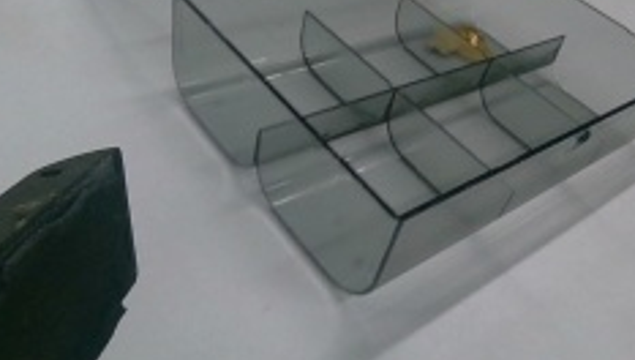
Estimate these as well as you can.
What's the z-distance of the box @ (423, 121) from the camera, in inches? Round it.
About 8 inches.
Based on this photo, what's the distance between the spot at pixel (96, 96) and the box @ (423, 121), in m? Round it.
I get 0.12 metres.
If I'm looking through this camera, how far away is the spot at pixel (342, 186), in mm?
Estimated at 161 millimetres.
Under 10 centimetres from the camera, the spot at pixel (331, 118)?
No
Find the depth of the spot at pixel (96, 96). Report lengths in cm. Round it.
I'd estimate 23 centimetres.
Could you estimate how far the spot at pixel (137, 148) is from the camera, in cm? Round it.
Roughly 21 centimetres.
